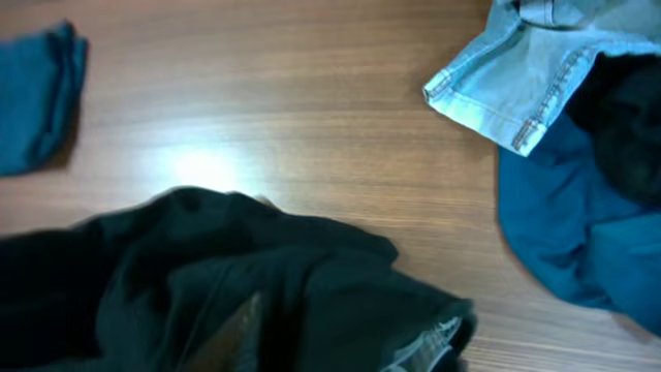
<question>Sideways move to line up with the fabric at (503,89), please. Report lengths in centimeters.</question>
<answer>I'd say 20.5 centimetres right.</answer>
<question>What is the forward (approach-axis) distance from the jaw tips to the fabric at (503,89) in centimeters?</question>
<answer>Roughly 33.2 centimetres ahead of the tips.</answer>
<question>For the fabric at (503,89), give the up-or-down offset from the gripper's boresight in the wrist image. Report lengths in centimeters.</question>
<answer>It's 1.1 centimetres up.</answer>
